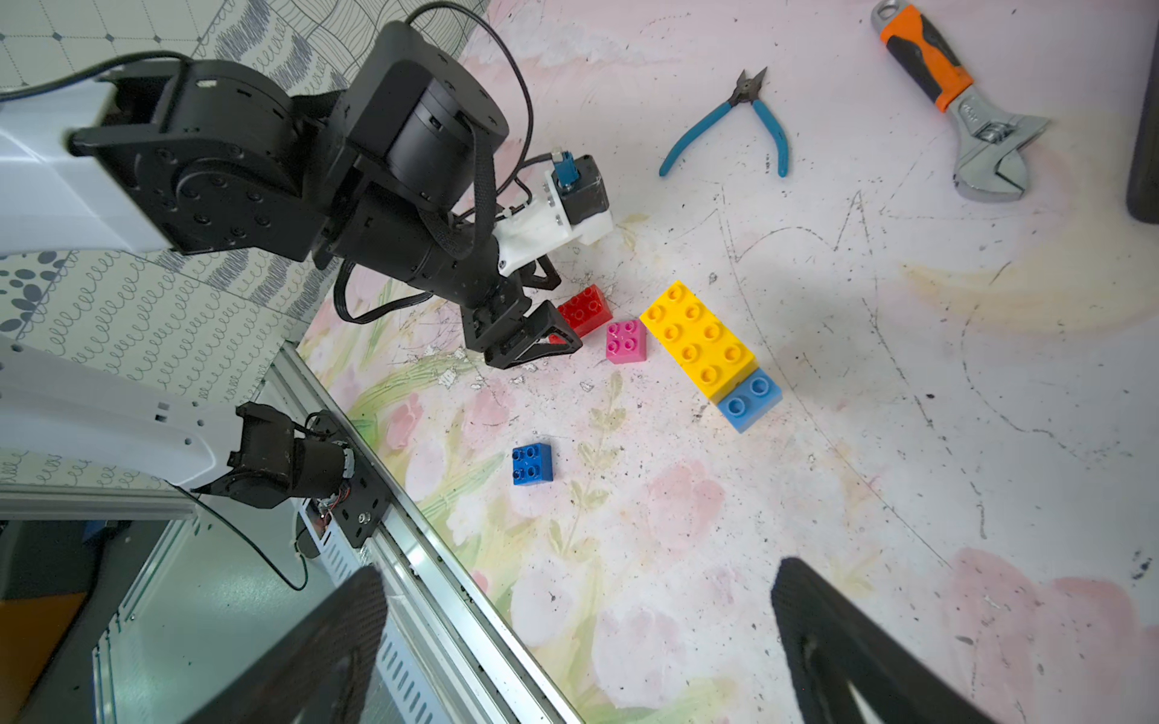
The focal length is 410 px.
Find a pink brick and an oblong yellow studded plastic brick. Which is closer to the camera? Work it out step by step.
Pink brick: at (625, 333), depth ≈ 36.2 cm
Oblong yellow studded plastic brick: at (714, 358), depth ≈ 22.0 cm
Compare the depths: 22.0 < 36.2
Closer to the camera: oblong yellow studded plastic brick
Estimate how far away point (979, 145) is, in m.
0.278
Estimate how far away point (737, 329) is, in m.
0.335
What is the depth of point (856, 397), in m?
0.282
